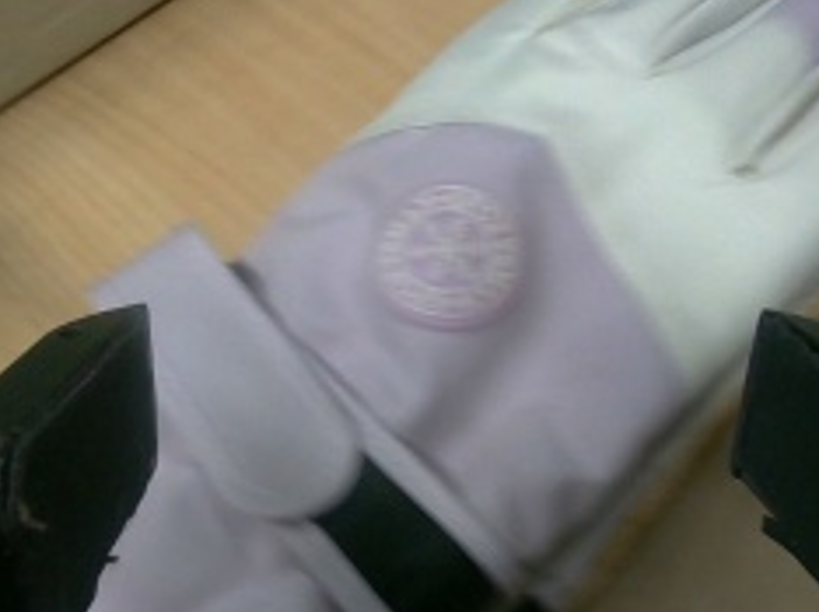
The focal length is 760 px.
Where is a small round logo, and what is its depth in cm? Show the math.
Position in the image: (449, 239)
Endpoints: (376, 257), (519, 257)
Apparent size = 519 - 376 = 143 px
Real size ≈ 2.8 cm
Distance = focal length * real size / apparent size = 760 * 2.8 / 143 = 14.9 cm
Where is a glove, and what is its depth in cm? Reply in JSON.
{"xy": [428, 375], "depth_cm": 14.0}
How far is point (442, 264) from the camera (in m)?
0.146
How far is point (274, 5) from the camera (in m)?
0.312
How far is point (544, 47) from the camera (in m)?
0.171
